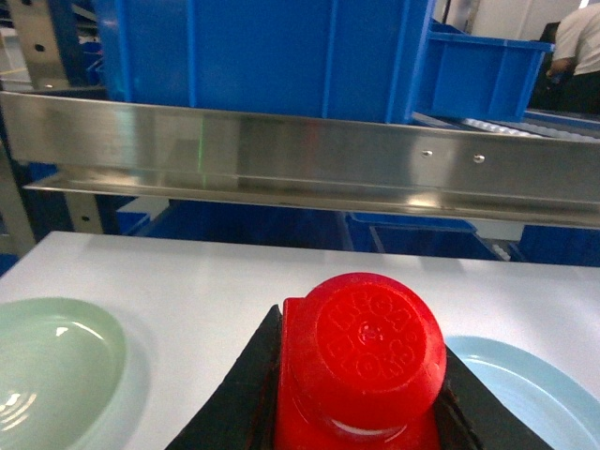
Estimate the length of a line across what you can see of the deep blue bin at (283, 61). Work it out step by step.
Physical size ≈ 30.8 cm
Edge pixels: (104, 61), (423, 61)
Apparent size = 423 - 104 = 319 px
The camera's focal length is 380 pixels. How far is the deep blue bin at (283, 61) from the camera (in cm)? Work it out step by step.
Distance = focal length · physical size / apparent size = 380 · 30.8 / 319 = 36.7 cm
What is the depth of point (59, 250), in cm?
44.5
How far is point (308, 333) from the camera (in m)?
0.07
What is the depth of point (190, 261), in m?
0.45
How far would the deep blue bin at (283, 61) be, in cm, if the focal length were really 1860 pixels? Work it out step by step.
Distance = focal length · physical size / apparent size = 1860 · 30.8 / 319 = 179.6 cm
